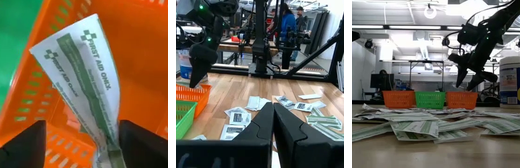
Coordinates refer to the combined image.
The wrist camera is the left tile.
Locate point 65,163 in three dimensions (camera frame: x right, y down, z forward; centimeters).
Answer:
(-1.3, 5.4, 13.7)

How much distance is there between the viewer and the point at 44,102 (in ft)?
0.551

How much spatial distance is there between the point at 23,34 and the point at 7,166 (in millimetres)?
164

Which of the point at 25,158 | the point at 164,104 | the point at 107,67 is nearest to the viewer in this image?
the point at 25,158

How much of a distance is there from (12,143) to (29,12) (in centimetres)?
15.8

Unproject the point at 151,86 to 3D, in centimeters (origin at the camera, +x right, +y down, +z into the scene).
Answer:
(5.1, 0.2, 16.5)

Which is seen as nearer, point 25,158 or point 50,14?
point 25,158

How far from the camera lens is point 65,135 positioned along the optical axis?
0.570 feet

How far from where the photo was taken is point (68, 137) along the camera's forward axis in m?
0.173

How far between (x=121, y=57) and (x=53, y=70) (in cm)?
9.1

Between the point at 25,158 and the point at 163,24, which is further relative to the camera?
the point at 163,24

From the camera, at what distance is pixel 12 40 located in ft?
0.665

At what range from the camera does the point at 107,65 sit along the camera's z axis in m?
0.095

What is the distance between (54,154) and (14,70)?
0.098m

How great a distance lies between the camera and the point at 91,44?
0.299 feet

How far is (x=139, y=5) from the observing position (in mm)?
172

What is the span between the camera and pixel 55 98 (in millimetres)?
179
